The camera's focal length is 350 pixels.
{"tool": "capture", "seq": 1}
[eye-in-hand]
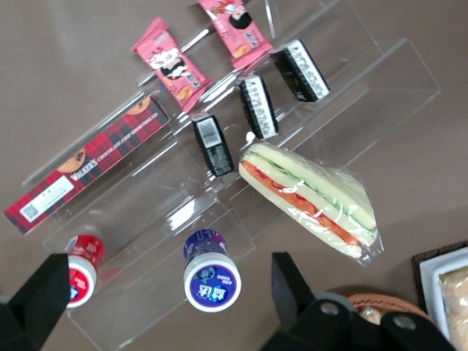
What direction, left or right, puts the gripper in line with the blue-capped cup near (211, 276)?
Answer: right
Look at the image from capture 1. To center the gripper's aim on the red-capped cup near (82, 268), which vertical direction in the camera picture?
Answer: down
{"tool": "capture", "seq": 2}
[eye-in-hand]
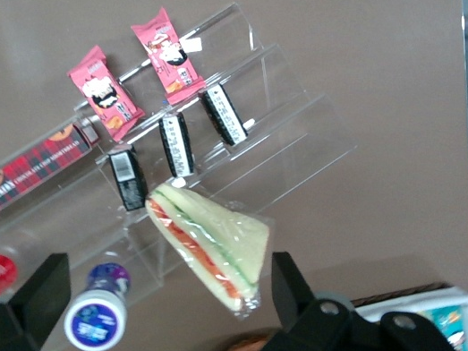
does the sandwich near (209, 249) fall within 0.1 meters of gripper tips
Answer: no
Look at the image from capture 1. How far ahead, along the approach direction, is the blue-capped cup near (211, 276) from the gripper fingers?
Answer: 0.162 meters
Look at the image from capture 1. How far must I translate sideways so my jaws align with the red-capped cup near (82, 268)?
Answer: left: 0.117 meters
